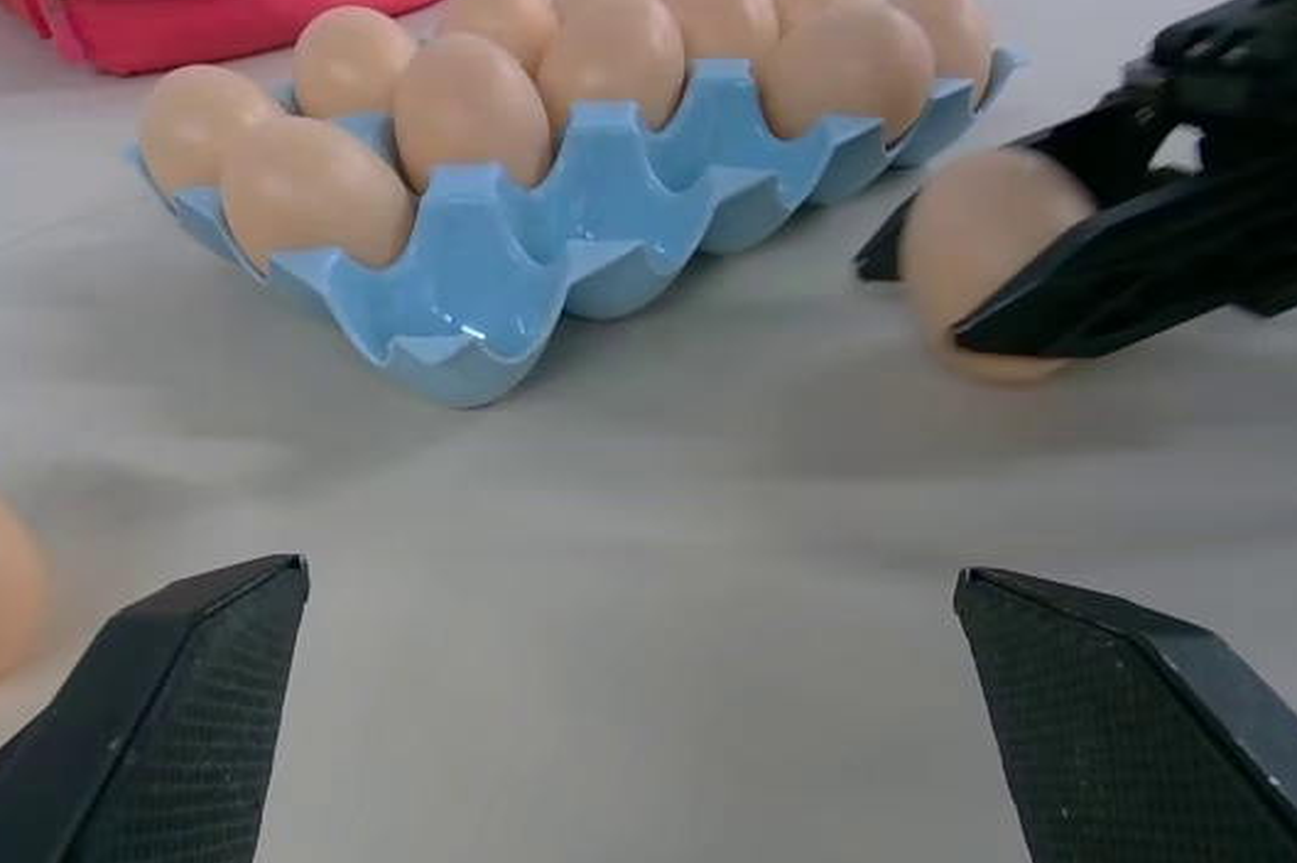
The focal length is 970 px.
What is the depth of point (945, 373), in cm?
22.5
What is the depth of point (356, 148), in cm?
22.6
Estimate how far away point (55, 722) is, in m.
0.07
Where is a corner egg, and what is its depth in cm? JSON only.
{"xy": [302, 185], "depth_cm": 22.0}
